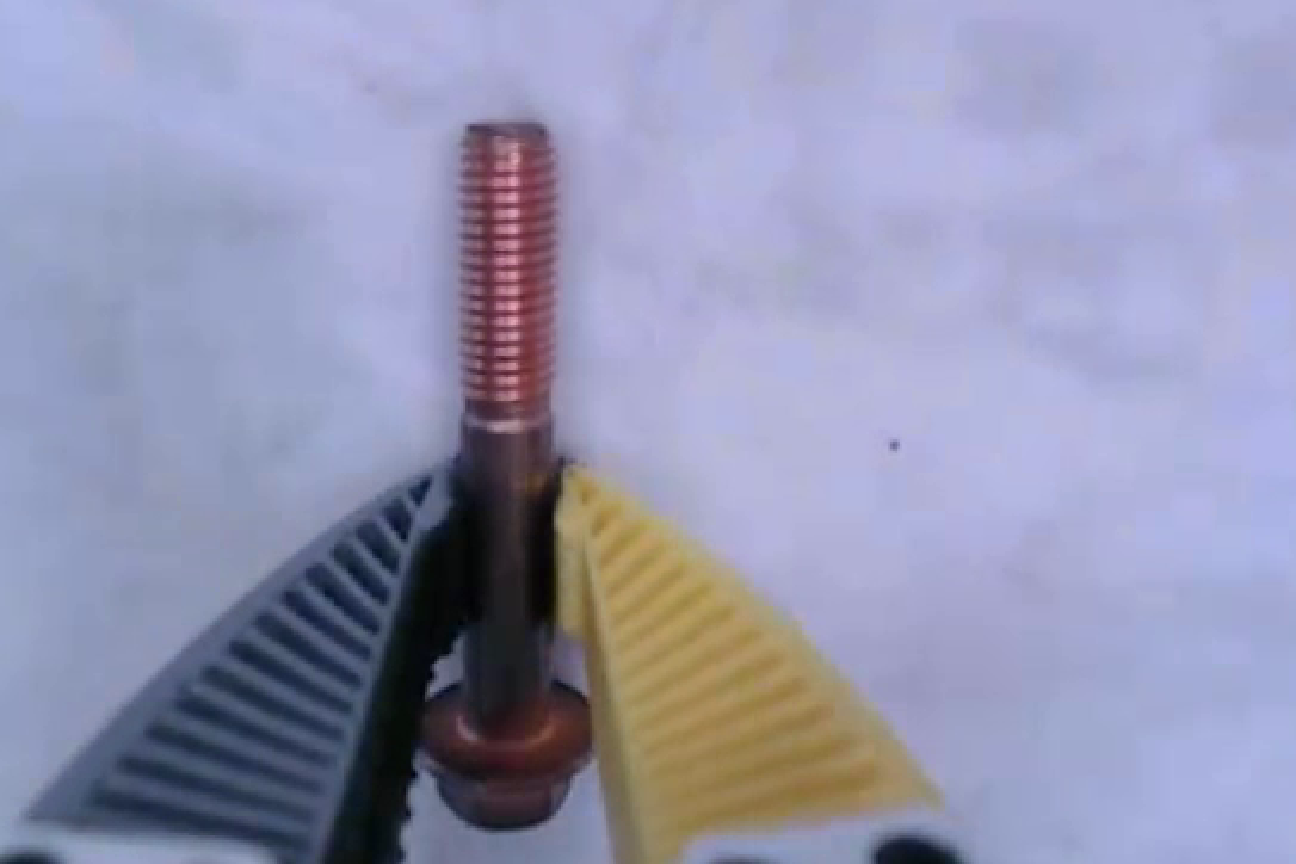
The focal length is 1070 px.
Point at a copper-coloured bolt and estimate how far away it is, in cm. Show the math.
Pixel: (507, 736)
Opposite edges: (505, 122), (505, 827)
Size in the image = 827 - 122 = 705 px
Real size ≈ 7.7 cm
Distance = focal length * real size / size in the image = 1070 * 7.7 / 705 = 11.7 cm
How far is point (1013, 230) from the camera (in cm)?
10.5
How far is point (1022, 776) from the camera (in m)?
0.12
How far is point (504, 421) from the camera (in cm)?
11.2
